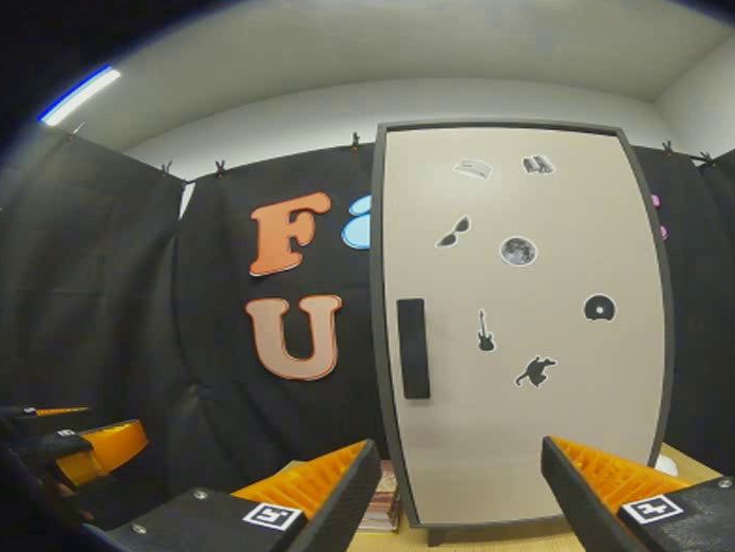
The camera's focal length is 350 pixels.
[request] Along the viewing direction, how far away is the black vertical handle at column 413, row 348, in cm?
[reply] around 38.3 cm
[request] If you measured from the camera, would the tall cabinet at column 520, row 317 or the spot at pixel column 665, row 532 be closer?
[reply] the spot at pixel column 665, row 532
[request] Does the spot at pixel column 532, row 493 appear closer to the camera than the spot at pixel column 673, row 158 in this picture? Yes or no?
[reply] yes
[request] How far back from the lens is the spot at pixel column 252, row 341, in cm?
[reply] around 101.3 cm
